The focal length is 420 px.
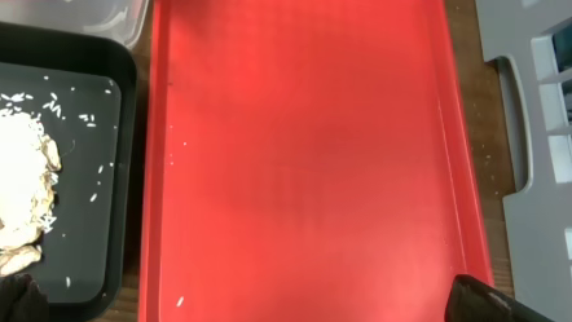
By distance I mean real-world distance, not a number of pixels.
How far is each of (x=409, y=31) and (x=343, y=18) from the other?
0.077 meters

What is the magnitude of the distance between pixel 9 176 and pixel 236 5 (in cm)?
23.1

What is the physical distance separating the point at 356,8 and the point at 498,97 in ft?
0.601

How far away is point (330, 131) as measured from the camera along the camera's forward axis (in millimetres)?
375

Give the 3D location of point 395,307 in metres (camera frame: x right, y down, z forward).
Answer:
(0.088, 0.119, 0.356)

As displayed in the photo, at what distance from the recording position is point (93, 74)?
0.306 meters

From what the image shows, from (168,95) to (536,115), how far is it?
0.338m

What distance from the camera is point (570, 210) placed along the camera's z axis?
1.238 ft

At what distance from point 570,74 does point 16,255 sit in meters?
0.470

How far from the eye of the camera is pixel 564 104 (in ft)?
1.312

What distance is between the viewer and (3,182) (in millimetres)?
259

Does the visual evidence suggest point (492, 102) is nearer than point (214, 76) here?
No

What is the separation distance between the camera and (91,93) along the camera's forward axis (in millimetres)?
302

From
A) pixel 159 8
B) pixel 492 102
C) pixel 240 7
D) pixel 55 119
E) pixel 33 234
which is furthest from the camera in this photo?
pixel 492 102

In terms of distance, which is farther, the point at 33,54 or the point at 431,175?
the point at 431,175

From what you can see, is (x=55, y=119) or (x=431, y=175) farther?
(x=431, y=175)

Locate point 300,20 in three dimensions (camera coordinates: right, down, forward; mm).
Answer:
(13, -133, 393)

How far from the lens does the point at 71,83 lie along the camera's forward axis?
29.8cm

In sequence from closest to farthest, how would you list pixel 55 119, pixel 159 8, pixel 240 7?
1. pixel 55 119
2. pixel 159 8
3. pixel 240 7

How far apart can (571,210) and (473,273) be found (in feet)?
0.314

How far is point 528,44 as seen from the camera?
428 mm

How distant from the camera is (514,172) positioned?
17.54 inches

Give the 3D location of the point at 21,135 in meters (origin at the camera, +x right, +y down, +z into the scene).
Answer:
(-0.184, -0.018, 0.274)
